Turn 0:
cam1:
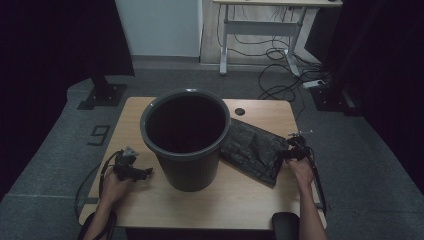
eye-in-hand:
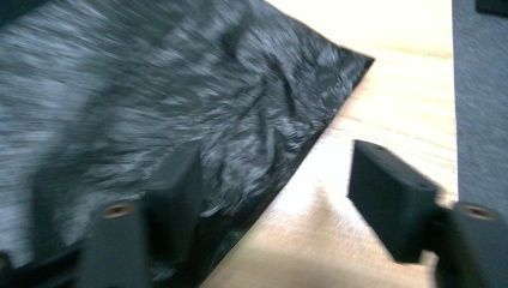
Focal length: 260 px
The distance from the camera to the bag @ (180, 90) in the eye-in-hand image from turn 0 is 5.7 inches.
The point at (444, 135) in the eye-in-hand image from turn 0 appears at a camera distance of 5.0 inches.
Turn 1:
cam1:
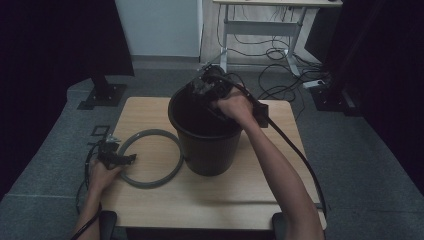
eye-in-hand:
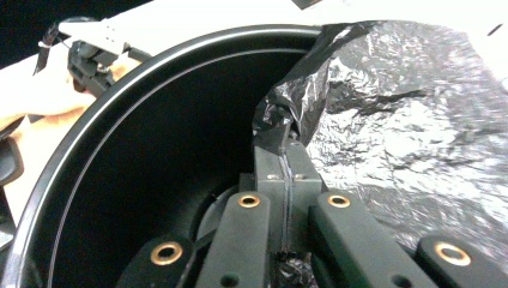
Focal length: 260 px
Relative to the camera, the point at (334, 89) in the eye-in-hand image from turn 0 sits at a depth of 5.3 inches.
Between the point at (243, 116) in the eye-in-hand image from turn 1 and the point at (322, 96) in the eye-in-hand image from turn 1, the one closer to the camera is the point at (322, 96) in the eye-in-hand image from turn 1.
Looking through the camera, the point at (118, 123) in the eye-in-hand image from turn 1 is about 6.3 inches away.
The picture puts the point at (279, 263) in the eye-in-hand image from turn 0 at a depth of 4.4 inches.
